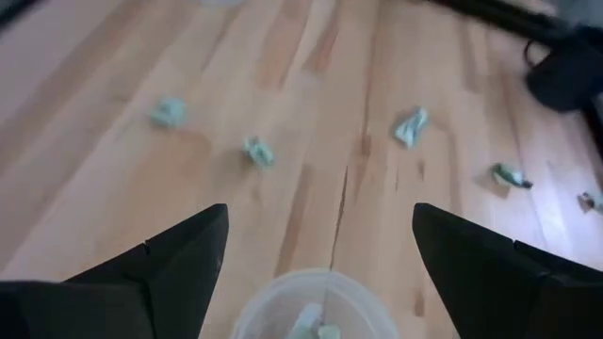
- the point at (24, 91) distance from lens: 27 cm.
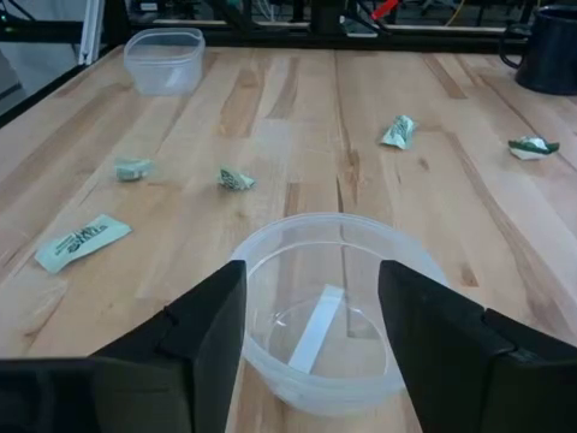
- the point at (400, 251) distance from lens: 21 cm.
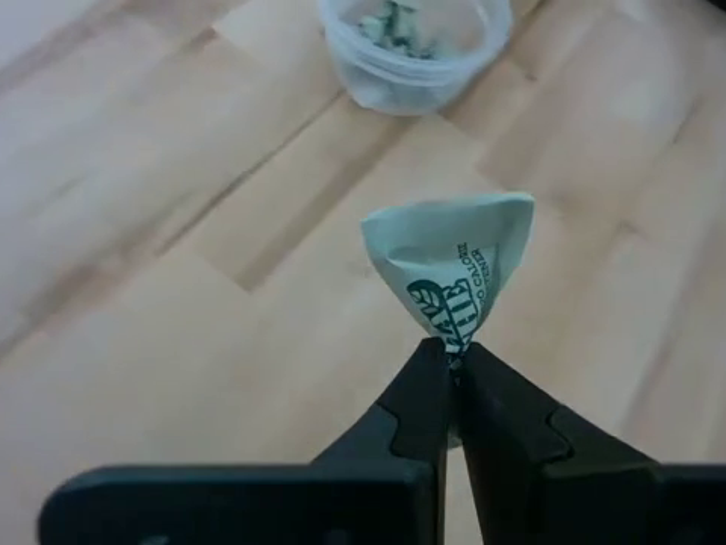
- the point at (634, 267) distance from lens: 28 cm.
